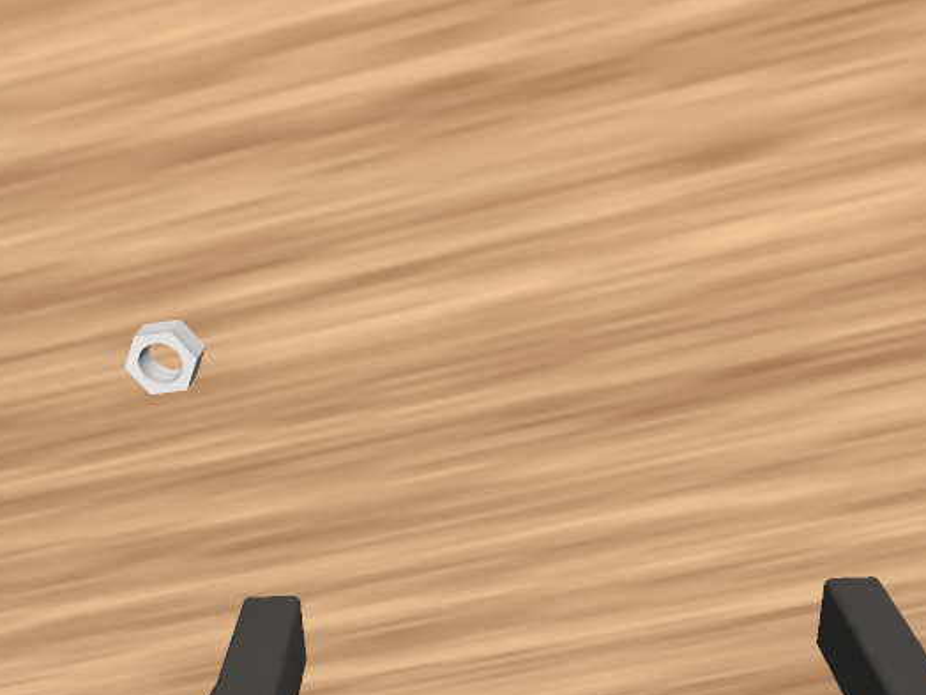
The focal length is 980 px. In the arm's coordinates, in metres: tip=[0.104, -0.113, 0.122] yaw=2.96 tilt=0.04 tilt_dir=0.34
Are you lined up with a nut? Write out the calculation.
Nut: at (156, 372)
Where the gripper would land: (547, 445)
Offset right in the picture: about -0.060 m
Offset up in the picture: about 0.015 m
Picture right, in the arm's axes = (cos(yaw), sin(yaw)) = (cos(2.96), sin(2.96)) = (-0.984, 0.181)
Picture up, in the arm's axes = (-sin(yaw), cos(yaw)) = (-0.181, -0.984)
Move = offset right * picture right + offset up * picture up = -0.060 * (-0.984, 0.181) + 0.015 * (-0.181, -0.984) = (0.056, -0.026) m
Target = tip + move = (0.104, -0.113) + (0.056, -0.026) = (0.160, -0.139) m
Distance to move = sqrt(0.056^2 + (-0.026)^2) = 0.062 m
Lined up (within 0.02 m)? 0.062 >= 0.02, so no
